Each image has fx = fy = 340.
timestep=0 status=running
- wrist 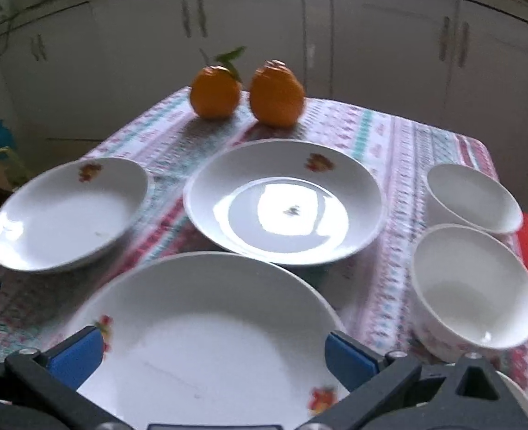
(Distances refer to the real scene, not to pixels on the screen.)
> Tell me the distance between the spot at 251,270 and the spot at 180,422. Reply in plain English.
Roughly 114 mm in a straight line.
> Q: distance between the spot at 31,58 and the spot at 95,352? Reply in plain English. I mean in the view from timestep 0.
They're about 1753 mm apart.
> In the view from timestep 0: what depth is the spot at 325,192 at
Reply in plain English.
Approximately 359 mm.
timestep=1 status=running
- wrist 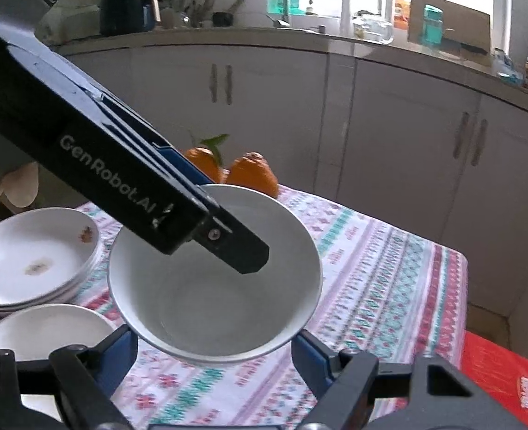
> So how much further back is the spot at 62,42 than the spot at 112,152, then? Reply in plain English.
It's 1337 mm farther away.
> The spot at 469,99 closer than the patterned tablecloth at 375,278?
nope
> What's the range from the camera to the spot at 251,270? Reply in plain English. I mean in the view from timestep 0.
That's 241 mm.
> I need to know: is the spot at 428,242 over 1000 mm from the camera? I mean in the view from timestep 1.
nope
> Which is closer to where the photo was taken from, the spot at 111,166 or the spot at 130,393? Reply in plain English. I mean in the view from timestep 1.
The spot at 111,166.
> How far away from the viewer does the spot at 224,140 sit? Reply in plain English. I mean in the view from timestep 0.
The camera is 455 mm from the spot at 224,140.
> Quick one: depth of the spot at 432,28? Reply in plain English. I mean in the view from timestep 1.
Depth: 983 mm.
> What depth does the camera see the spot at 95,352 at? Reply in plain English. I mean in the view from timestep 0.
111 mm from the camera.
